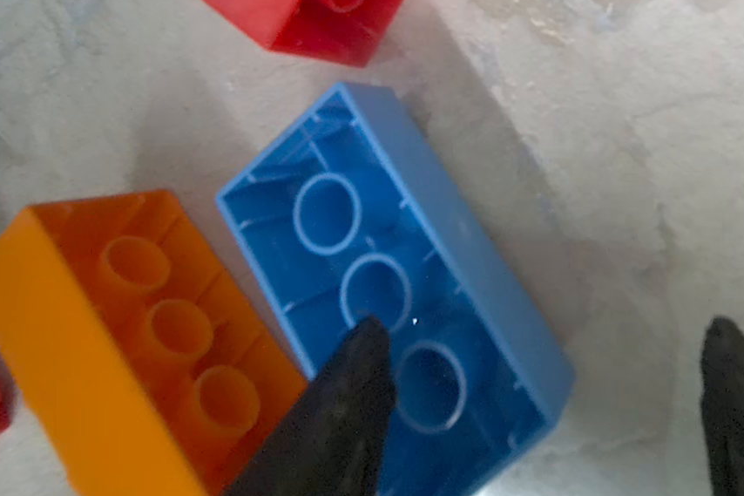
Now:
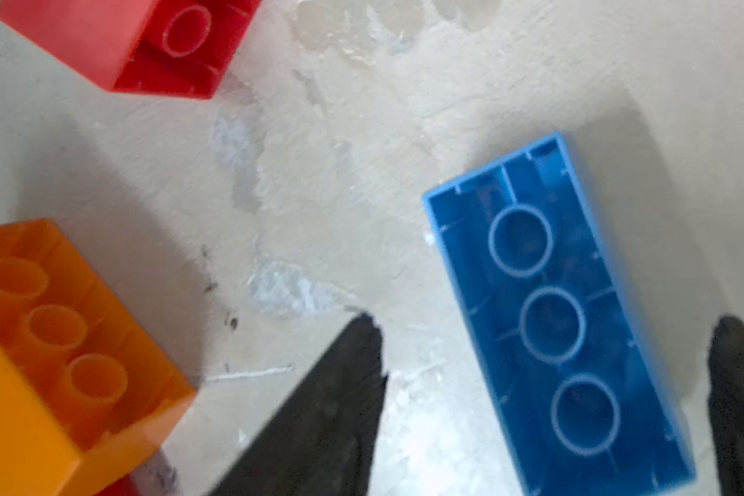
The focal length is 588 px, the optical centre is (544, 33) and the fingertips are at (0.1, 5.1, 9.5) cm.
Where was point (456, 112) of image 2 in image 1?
[679, 113]
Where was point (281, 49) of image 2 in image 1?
[453, 13]
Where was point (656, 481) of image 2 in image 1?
out of view
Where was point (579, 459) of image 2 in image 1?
out of view
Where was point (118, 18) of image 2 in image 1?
out of view
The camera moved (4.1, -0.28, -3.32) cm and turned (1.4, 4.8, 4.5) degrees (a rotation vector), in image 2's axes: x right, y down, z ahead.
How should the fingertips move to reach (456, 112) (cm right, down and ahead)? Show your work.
Match in image 1: (679, 113)
Lens distortion: small
Corrected for the turn = (679, 113) rotated by (-1.4, -4.8, -4.5) degrees = (635, 117)
Shift in x = 635 - 456 = 179 px
Pixels from centre = 635 - 544 = 91 px
Depth = (focal length · move right - pixels from centre · move ahead) / shift = (588 · 4.1 - 91 · (-3.32)) / 179 = (2410.8 - (-302.12)) / 179 = 2712.92 / 179 = 15.2 cm
Right of the camera = (x - centre x) · depth / focal length = (456 - 544) · 15.2 / 588 = -2.3 cm
Down from the camera = (y - centre y) · depth / focal length = (112 - 33) · 15.2 / 588 = 2.0 cm
From the fingertips = (right, down, depth) - fingertips = (-2.3, 2.0, 15.2) - (0.1, 5.1, 9.5) = (-2.4, -3.1, 5.7) cm
Between the fingers? no
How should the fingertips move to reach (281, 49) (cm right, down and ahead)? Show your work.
Match in image 1: (453, 13)
Lens distortion: small
Corrected for the turn = (453, 13) rotated by (-1.4, -4.8, -4.5) degrees = (401, 36)
Shift in x = 401 - 281 = 120 px
Pixels from centre = 401 - 544 = -143 px
Depth = (focal length · move right - pixels from centre · move ahead) / shift = (588 · 4.1 - (-143) · (-3.32)) / 120 = (2410.8 - 474.76) / 120 = 1936.04 / 120 = 16.1 cm
Right of the camera = (x - centre x) · depth / focal length = (281 - 544) · 16.1 / 588 = -7.2 cm
Down from the camera = (y - centre y) · depth / focal length = (49 - 33) · 16.1 / 588 = 0.4 cm
From the fingertips = (right, down, depth) - fingertips = (-7.2, 0.4, 16.1) - (0.1, 5.1, 9.5) = (-7.3, -4.7, 6.6) cm
Between the fingers? no
